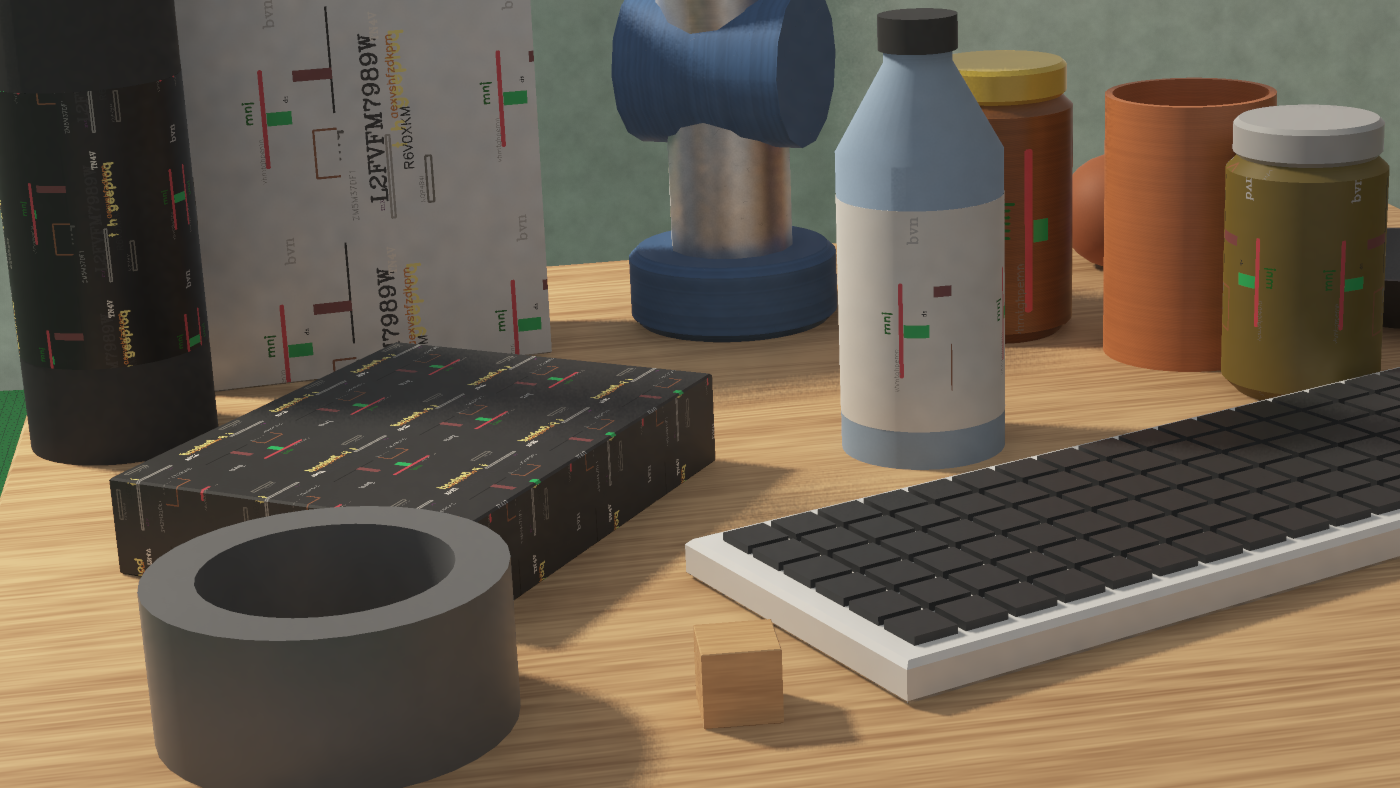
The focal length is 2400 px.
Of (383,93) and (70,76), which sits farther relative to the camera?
(383,93)

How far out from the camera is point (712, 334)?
1092mm

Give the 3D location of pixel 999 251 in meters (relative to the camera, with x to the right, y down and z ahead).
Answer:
(0.113, -0.054, 0.908)

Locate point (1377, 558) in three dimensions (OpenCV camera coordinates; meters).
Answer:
(0.225, 0.055, 0.799)

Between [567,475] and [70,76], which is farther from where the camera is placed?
[70,76]

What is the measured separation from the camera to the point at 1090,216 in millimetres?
1170

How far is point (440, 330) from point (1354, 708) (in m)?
0.500

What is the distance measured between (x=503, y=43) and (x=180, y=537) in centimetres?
31.3

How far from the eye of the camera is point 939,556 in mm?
780

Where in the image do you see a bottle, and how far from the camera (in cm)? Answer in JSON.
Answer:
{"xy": [921, 258], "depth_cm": 89.0}

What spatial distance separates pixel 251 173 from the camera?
1.031 metres

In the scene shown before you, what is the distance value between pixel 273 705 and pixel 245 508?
0.526 ft

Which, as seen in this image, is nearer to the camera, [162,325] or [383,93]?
[162,325]

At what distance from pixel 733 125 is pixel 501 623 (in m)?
0.436

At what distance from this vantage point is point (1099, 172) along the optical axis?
1.173 metres

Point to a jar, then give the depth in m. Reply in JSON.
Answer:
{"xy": [1303, 248], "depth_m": 0.948}

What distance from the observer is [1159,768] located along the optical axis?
0.665 m

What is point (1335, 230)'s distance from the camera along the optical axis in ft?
3.099

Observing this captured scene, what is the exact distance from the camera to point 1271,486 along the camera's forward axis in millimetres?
833
